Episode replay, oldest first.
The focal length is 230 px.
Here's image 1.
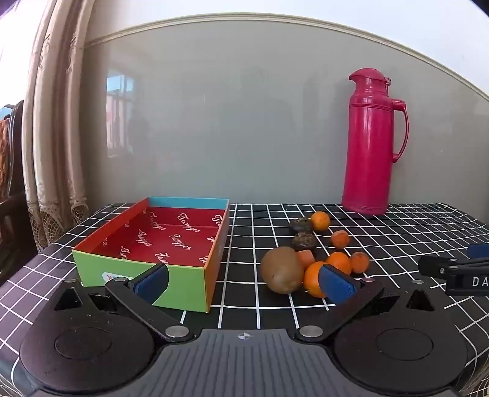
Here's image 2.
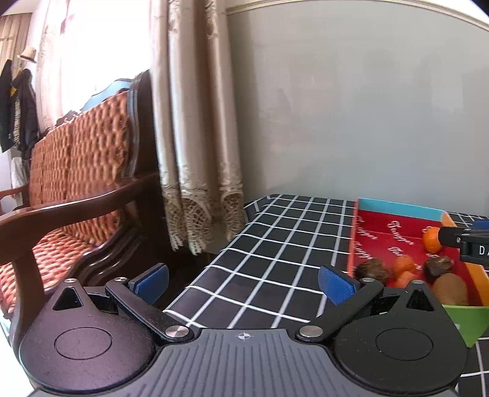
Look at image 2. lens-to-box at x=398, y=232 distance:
321 mm
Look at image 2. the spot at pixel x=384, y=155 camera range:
452 mm
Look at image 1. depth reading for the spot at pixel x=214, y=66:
514 mm
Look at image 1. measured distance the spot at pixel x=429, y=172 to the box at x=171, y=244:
830 mm
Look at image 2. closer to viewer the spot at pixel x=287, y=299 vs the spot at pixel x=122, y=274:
the spot at pixel x=287, y=299
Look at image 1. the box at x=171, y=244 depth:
356 mm
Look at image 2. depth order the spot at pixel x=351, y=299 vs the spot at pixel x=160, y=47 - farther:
the spot at pixel x=160, y=47
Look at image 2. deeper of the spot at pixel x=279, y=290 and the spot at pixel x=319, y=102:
the spot at pixel x=319, y=102
